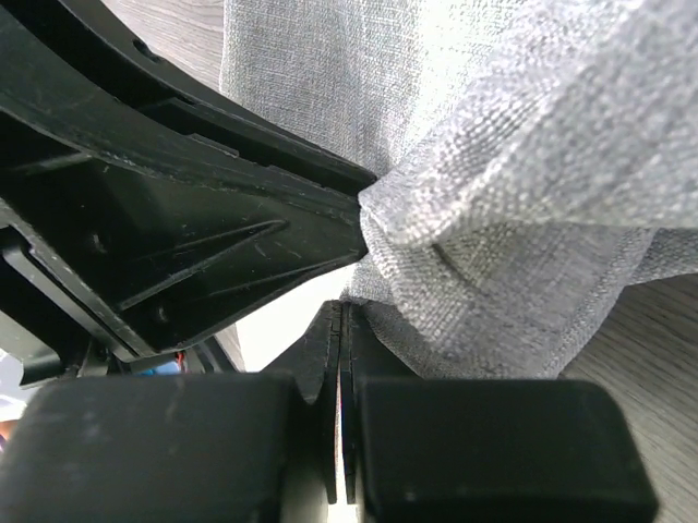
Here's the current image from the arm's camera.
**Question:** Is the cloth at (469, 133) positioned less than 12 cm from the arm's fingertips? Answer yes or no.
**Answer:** Yes.

